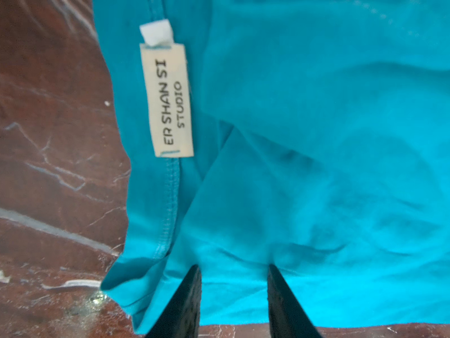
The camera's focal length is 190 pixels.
The hand is nearer to either the label at 164,60 or the cloth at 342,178, and that one is the cloth.
